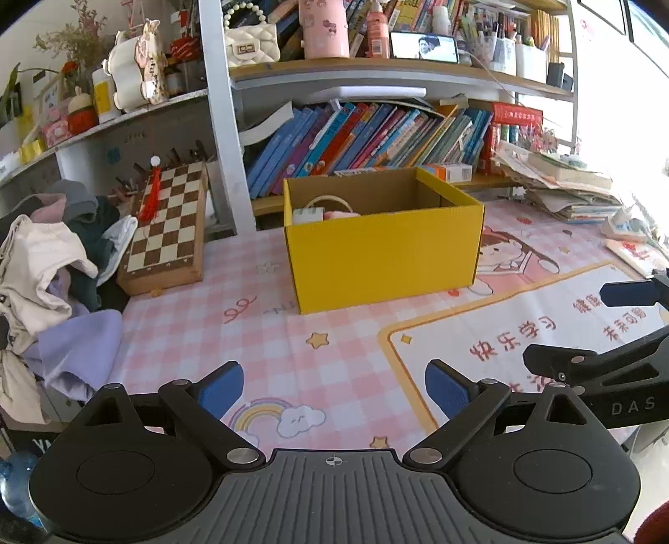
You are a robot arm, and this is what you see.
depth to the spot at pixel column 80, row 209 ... 405 mm
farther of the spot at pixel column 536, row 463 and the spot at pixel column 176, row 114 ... The spot at pixel column 176, row 114
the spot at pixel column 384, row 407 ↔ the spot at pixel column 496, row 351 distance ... 141 mm
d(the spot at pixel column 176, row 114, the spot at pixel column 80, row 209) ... 423 mm
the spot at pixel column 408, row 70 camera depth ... 580 mm
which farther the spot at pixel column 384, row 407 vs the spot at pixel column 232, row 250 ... The spot at pixel column 232, row 250
